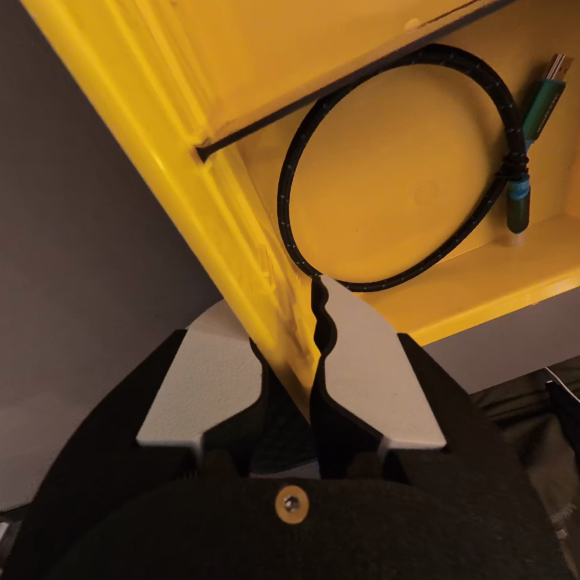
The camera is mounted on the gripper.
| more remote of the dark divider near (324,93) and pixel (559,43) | pixel (559,43) |
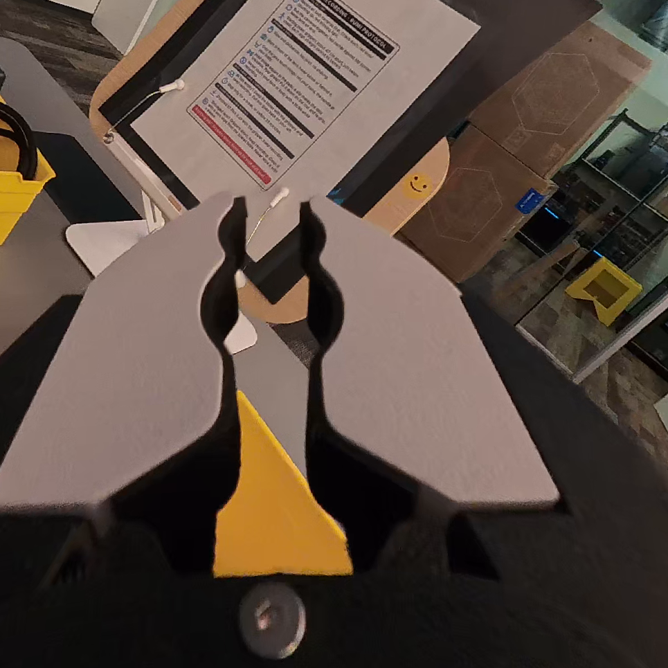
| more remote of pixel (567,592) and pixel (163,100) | pixel (163,100) |
